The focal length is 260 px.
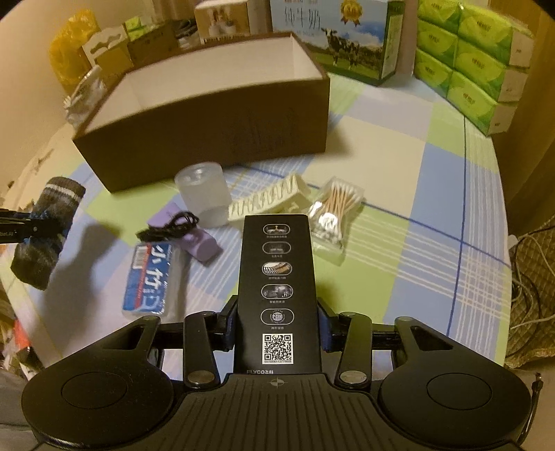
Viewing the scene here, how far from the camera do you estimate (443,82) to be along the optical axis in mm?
399

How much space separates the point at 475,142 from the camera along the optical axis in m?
0.348

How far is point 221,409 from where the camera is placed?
4.6 cm

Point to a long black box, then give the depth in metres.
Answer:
(275,277), 0.124 metres

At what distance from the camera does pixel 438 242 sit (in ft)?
0.856

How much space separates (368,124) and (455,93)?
25.2 cm

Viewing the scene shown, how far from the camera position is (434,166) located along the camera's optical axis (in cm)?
32.1

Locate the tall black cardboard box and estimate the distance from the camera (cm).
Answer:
(277, 295), 11.8 cm

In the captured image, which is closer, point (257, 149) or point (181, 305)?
point (181, 305)

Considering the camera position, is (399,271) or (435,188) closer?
(399,271)

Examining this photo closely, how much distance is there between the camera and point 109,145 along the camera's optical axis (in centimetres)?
27.3

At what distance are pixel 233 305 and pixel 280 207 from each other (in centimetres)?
14.6

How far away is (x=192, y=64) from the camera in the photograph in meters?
0.397

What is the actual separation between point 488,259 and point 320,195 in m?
0.230

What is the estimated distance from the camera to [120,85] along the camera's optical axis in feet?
1.175

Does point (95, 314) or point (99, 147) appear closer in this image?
point (95, 314)

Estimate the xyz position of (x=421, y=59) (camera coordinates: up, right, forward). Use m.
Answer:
(0.422, 0.340, 0.424)

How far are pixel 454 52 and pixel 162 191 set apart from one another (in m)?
0.602

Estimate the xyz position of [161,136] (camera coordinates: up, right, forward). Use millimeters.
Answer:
(128, -142, 283)

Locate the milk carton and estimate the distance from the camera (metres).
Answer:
(332, 37), 0.405 metres
